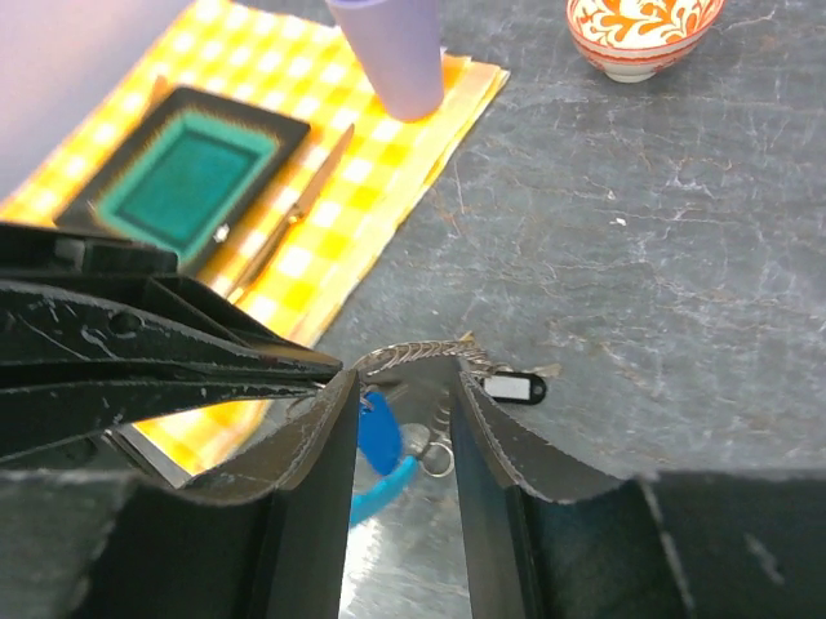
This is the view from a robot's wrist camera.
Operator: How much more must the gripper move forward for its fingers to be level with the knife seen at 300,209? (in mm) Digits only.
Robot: 286
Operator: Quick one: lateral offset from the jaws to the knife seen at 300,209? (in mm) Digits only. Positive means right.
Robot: -96
